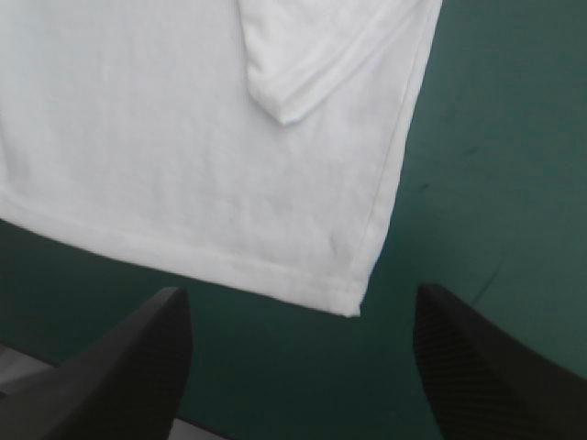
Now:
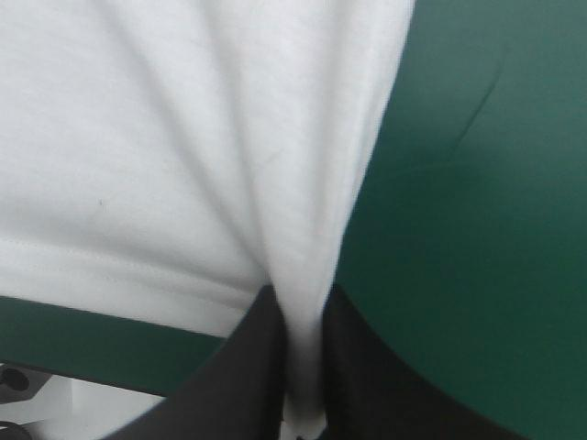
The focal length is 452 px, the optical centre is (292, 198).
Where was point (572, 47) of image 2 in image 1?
[535, 268]
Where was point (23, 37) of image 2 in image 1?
[255, 218]
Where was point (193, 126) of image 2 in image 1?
[333, 275]
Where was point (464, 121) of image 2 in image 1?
[479, 297]
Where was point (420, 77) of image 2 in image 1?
[456, 270]
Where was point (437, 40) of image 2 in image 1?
[465, 253]
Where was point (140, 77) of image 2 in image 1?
[310, 246]
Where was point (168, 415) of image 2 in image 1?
on the gripper
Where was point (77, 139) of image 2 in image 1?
[267, 272]
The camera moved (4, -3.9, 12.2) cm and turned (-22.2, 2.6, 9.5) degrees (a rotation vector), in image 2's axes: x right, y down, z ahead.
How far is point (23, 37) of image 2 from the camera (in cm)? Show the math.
In image 1: (255, 218)
Lens distortion: small
Corrected for the turn = (255, 218) rotated by (22.2, -2.6, -9.5) degrees = (220, 45)
Shift in x = 220 − 23 = 197 px
Pixels from centre = 220 − 292 = -72 px
Depth = (focal length × move right − pixels from centre × move ahead) ÷ shift = (452 × 4 − (-72) × 12.2) ÷ 197 = (1808 − (-878.4)) ÷ 197 = 2686.4 ÷ 197 = 13.6 cm
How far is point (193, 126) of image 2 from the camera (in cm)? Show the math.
In image 1: (333, 275)
Lens distortion: small
Corrected for the turn = (333, 275) rotated by (22.2, -2.6, -9.5) degrees = (310, 92)
Shift in x = 310 − 193 = 117 px
Pixels from centre = 310 − 292 = 18 px
Depth = (focal length × move right − pixels from centre × move ahead) ÷ shift = (452 × 4 − 18 × 12.2) ÷ 117 = (1808 − 219.6) ÷ 117 = 1588.4 ÷ 117 = 13.6 cm
